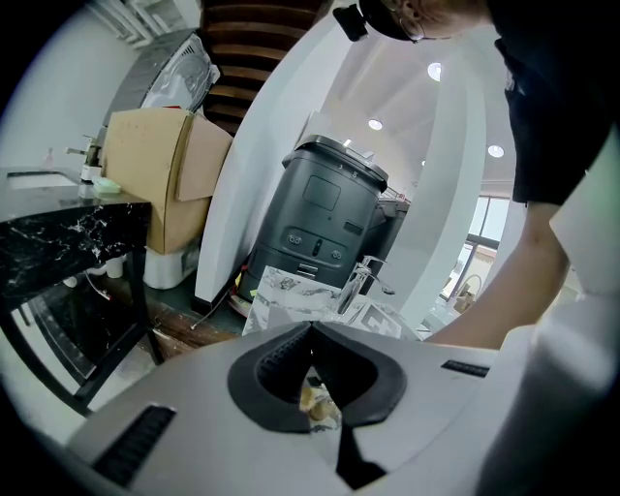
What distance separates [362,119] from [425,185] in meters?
4.620

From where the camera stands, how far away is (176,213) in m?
0.378

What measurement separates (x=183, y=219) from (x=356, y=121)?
5054mm

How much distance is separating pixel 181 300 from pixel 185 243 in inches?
16.17

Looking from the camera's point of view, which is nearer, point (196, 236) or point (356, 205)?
point (196, 236)

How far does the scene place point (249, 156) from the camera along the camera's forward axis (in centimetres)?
49.9

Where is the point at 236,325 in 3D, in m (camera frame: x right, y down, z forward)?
(-0.390, 0.407, 0.682)

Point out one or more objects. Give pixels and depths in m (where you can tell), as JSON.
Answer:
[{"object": "dark grey appliance", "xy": [329, 218], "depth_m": 0.688}, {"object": "small yellowish scrap", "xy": [317, 401]}, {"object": "chrome faucet", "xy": [360, 282], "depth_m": 0.355}]

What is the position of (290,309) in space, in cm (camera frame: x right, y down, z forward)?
(-4.5, 13.6, 31.7)

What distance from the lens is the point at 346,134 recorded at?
139.88 inches

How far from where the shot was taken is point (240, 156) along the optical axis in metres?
0.491

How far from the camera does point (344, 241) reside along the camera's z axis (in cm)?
74.0

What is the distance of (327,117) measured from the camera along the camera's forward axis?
1.466 m

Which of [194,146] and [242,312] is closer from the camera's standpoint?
[194,146]

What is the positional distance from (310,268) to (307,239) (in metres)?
0.151

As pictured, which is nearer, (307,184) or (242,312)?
(307,184)

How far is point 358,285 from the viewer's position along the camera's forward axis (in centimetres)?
35.6

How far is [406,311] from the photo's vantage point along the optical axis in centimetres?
51.8
